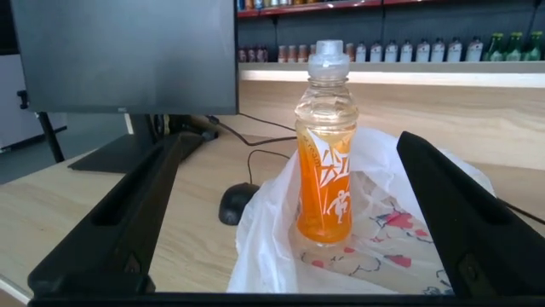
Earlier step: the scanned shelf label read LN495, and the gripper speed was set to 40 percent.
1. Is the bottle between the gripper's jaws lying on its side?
No, it isn't.
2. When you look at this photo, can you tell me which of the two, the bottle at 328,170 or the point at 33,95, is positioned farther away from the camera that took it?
Of the two, the bottle at 328,170 and the point at 33,95, the farther is the point at 33,95.
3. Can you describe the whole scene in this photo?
A bottle of orange drink stands upright on a white plastic bag on a light wooden desk, between the dark jaws of a gripper. To its left are a black computer mouse and a monitor. Behind the desk, shelves hold rows of drinks.
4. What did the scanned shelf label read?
The scanned shelf label read LN495.
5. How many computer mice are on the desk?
Just one.
